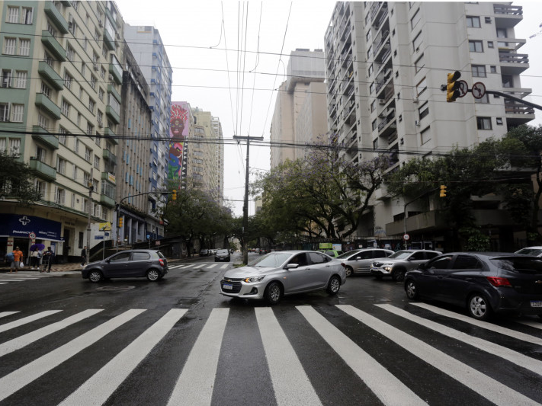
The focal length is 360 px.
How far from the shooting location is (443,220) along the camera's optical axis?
31.6 metres

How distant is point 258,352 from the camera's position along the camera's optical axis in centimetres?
532

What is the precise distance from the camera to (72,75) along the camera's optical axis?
3451 centimetres

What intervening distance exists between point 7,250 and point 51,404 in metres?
29.3

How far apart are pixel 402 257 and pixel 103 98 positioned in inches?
1562

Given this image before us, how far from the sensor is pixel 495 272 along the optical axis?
25.3 feet

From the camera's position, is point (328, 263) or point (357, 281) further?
point (357, 281)

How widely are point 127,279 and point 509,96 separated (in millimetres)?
17307

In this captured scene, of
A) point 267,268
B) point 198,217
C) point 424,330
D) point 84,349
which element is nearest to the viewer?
point 84,349

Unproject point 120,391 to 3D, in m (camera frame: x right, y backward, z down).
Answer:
(-1.63, -3.87, 2.06)

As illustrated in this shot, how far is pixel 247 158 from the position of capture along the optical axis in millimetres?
23424

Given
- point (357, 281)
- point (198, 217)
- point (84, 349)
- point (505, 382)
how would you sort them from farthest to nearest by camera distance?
point (198, 217)
point (357, 281)
point (84, 349)
point (505, 382)

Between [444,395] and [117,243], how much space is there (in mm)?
42158

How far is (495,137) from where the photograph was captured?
33.4 m

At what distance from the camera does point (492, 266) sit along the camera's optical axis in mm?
7882

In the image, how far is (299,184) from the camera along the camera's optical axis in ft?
115

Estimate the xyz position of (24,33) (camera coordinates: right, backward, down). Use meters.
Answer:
(-19.84, -28.61, -13.69)

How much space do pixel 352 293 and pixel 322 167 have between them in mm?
22702

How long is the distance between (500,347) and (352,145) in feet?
167

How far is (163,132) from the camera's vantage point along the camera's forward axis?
76.2 m

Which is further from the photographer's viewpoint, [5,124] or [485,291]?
[5,124]

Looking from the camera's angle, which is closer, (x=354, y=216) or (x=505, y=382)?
(x=505, y=382)

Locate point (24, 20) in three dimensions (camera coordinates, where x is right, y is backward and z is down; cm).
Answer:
(-2010, -2890, -1489)
